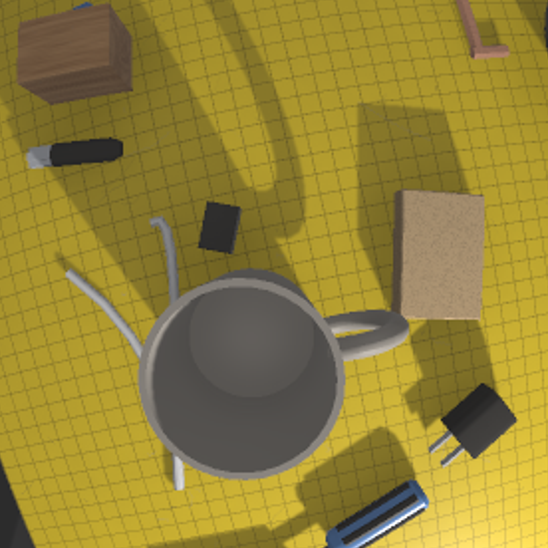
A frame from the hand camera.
Q: From where this photo was taken, how far away is the box at pixel (x=437, y=255) in cm? Format: JSON
A: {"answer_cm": 29}
Q: I'd like the distance from the camera to the charger at pixel (x=475, y=423). (Unit: cm) Format: JSON
A: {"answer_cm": 28}
Q: How far apart are the box at pixel (x=437, y=255) and the mug at pixel (x=253, y=372) in real space, point to point in cm? Format: JSON
A: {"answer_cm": 12}
Q: Where along the depth axis is the plug at pixel (x=76, y=153), counting from the camera in cm? Format: JSON
A: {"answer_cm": 29}
